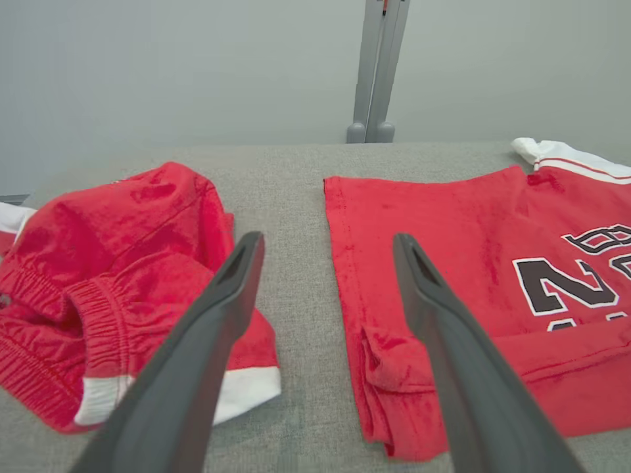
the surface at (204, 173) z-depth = 34.6 centimetres
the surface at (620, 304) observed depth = 23.5 centimetres
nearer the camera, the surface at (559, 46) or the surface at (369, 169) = the surface at (369, 169)
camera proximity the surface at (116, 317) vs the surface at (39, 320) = the surface at (116, 317)
